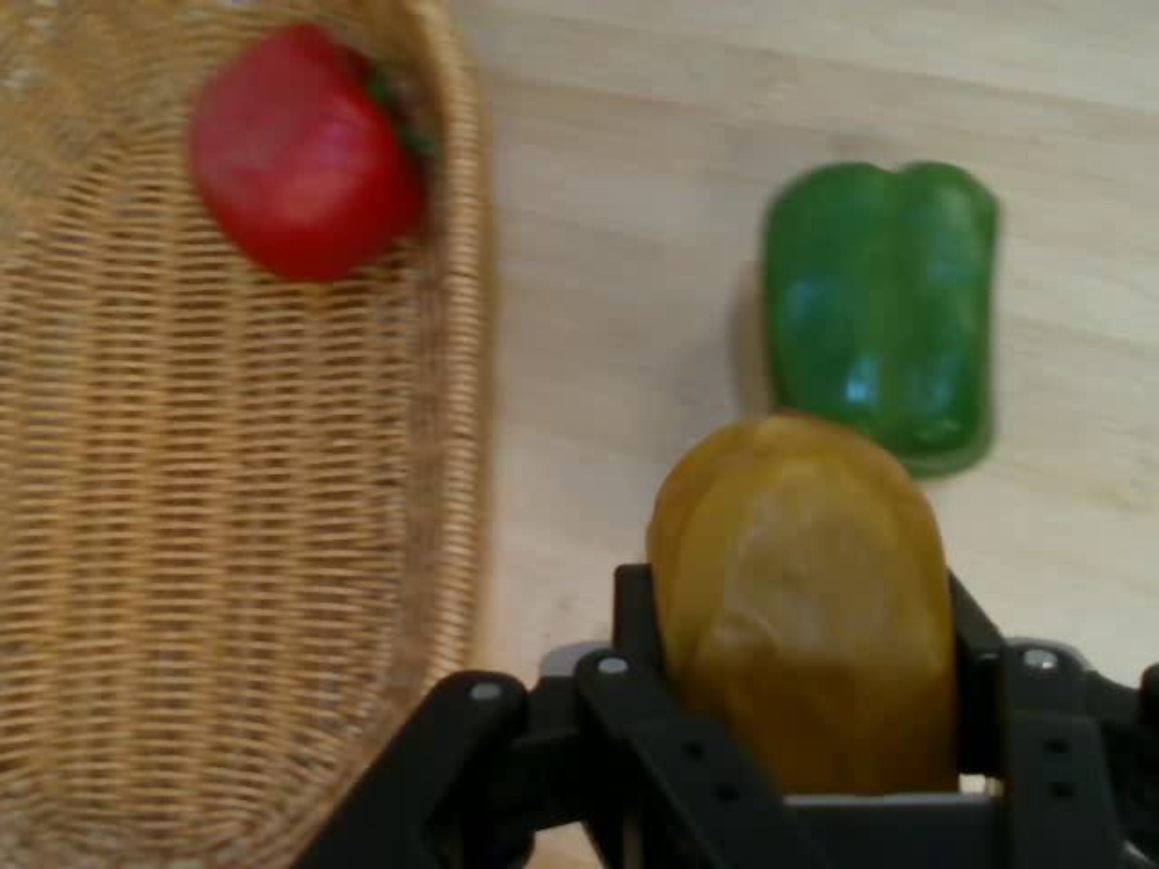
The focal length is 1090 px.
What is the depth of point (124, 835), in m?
0.348
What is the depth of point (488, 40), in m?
0.396
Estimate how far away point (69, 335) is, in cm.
39.8
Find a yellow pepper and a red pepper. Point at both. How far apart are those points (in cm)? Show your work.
Yellow pepper: pixel (804, 607), depth ≈ 14.9 cm
Red pepper: pixel (301, 154), depth ≈ 31.8 cm
Difference in the image plane ≈ 15.2 cm
Depth difference = 31.8 - 14.9 = 16.9 cm
Straight-line distance = √(difference in the image plane² + depth difference²) = √(15.2² + 16.9²) = 22.7 cm
